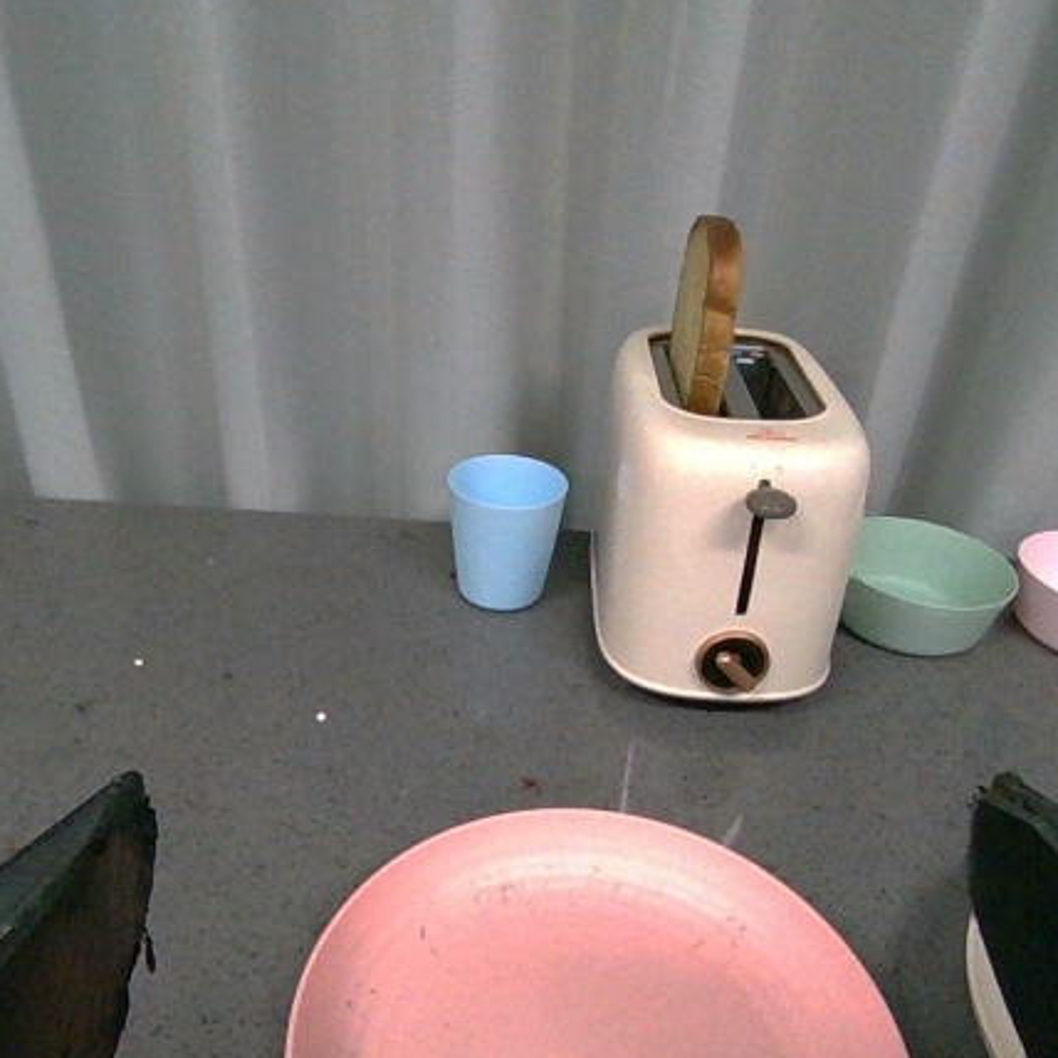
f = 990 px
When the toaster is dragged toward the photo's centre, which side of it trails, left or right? Right
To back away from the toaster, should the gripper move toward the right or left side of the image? Left
